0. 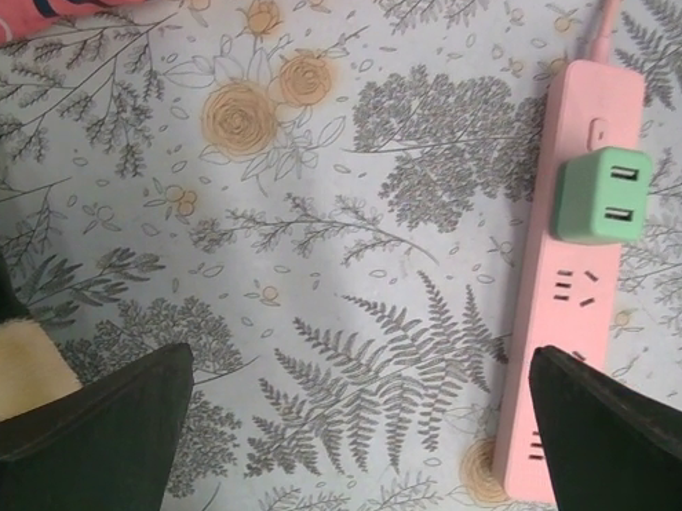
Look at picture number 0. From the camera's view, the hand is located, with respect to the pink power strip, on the left.
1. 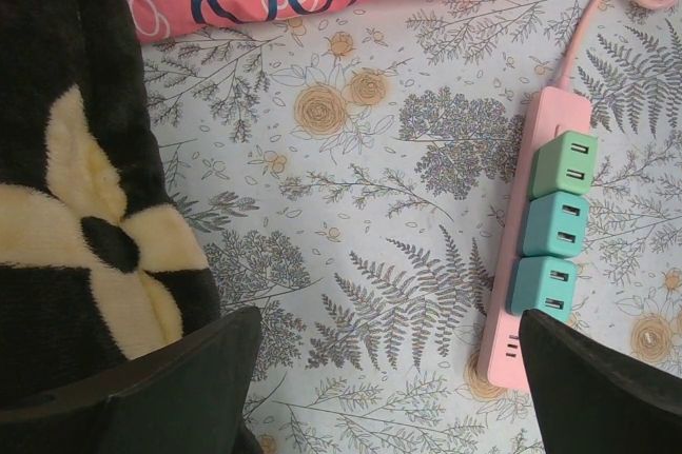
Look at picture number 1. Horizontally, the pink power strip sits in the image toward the right.
